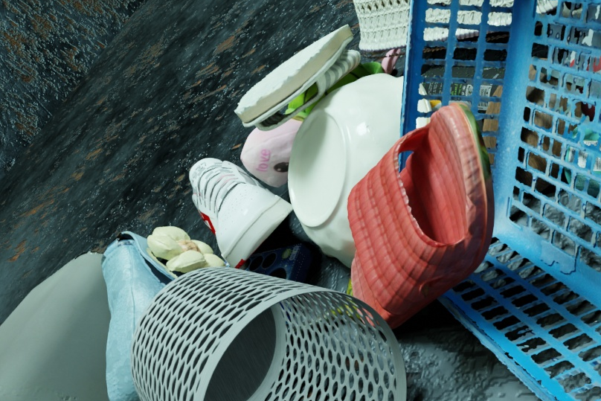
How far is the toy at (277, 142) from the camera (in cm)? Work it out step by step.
Edges: (393, 49), (261, 181)
Physical size across the view ≈ 22.6 cm
Apparent size = sqrt((393 - 261)^2 + (181 - 49)^2) = 187 px
Focal length ≈ 680 px
Depth = focal length * physical size / apparent size = 680 * 22.6 / 187 = 82.2 cm
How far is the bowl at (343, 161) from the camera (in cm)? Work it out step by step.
Edges: (391, 75), (323, 252)
Physical size across the view ≈ 17.7 cm
Apparent size = sqrt((391 - 323)^2 + (252 - 75)^2) = 190 px
Depth = focal length * physical size / apparent size = 680 * 17.7 / 190 = 63.3 cm
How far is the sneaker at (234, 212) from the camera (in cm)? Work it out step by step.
Edges: (190, 168), (266, 239)
Physical size across the view ≈ 11.2 cm
Apparent size = sqrt((266 - 190)^2 + (239 - 168)^2) = 104 px
Depth = focal length * physical size / apparent size = 680 * 11.2 / 104 = 73.2 cm
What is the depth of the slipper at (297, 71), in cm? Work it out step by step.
Edges: (236, 114), (352, 33)
Physical size across the view ≈ 15.0 cm
Apparent size = sqrt((352 - 236)^2 + (114 - 33)^2) = 141 px
Depth = focal length * physical size / apparent size = 680 * 15.0 / 141 = 72.3 cm
